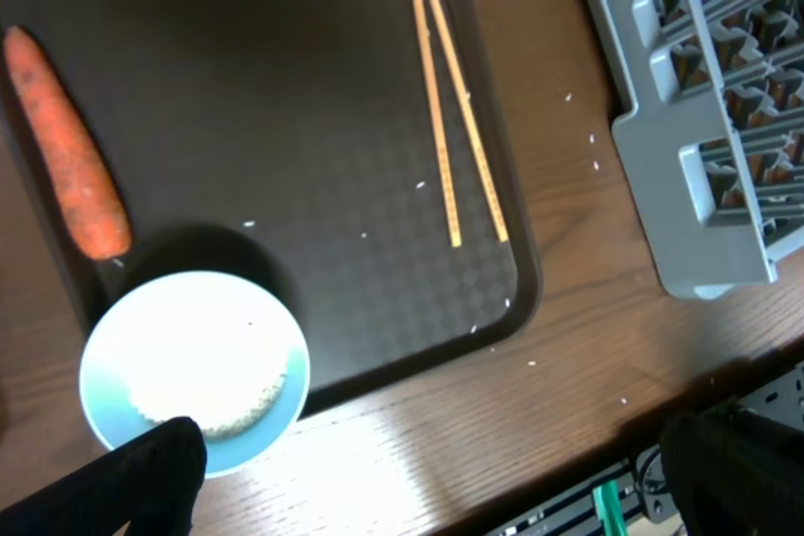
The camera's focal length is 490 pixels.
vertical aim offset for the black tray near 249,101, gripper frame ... up: 3.1 cm
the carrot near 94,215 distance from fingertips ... 26.7 cm
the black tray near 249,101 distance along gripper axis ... 26.0 cm
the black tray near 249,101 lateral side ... left
